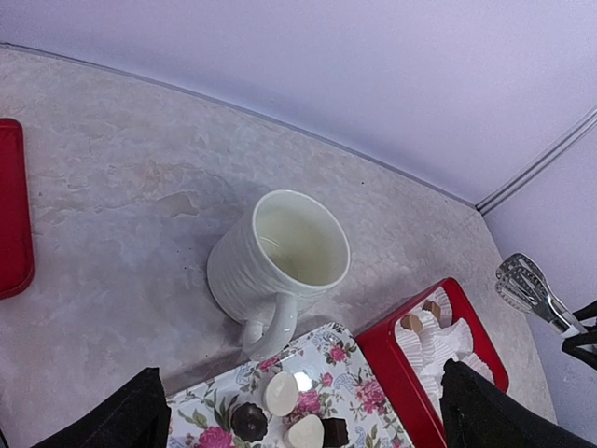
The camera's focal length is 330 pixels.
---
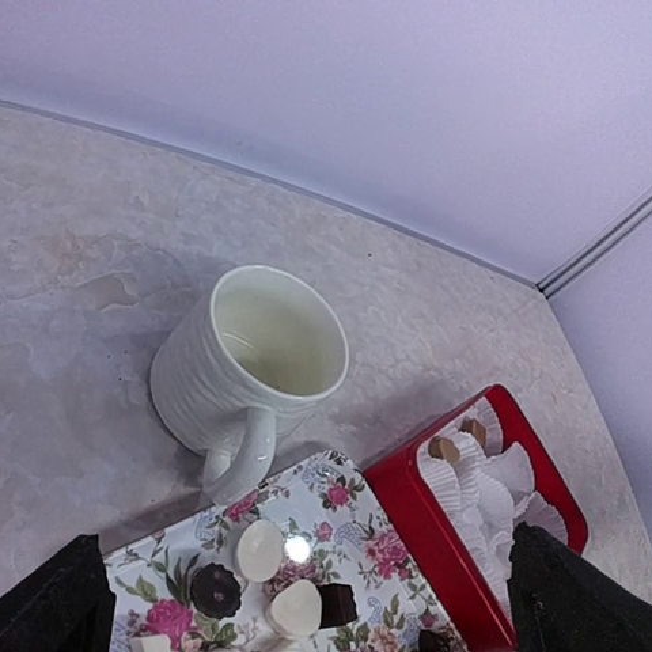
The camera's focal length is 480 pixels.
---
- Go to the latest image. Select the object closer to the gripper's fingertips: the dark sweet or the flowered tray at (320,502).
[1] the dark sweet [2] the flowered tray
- 1
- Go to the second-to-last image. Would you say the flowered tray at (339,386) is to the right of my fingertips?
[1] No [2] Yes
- 2
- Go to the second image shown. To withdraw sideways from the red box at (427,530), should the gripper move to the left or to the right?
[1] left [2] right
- 1
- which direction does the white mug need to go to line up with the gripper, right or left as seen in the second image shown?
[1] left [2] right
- 2
